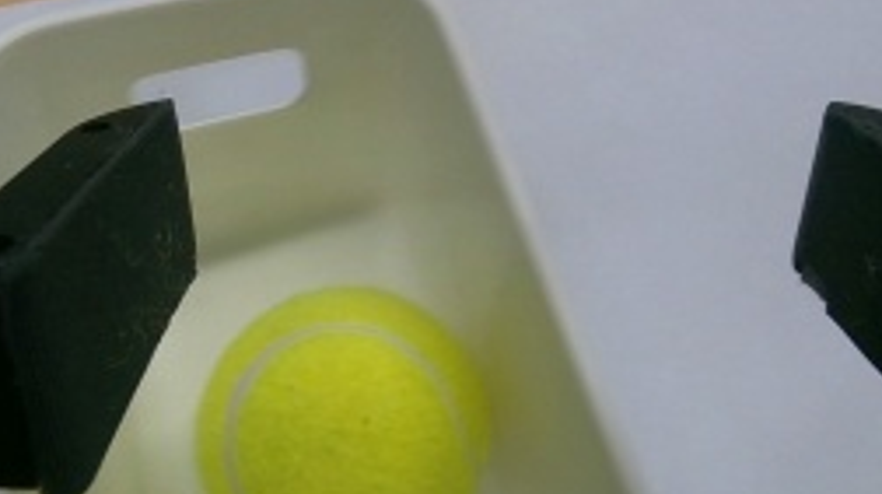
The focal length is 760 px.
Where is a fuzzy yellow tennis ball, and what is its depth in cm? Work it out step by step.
Position in the image: (337, 436)
Opposite edges: (197, 439), (488, 439)
Span in the image = 488 - 197 = 291 px
Actual span ≈ 6.0 cm
Distance = focal length * actual span / span in the image = 760 * 6.0 / 291 = 15.7 cm
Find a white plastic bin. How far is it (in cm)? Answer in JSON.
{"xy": [477, 211], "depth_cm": 16.2}
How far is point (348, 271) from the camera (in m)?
0.233
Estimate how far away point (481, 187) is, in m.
0.157
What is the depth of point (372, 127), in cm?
20.4
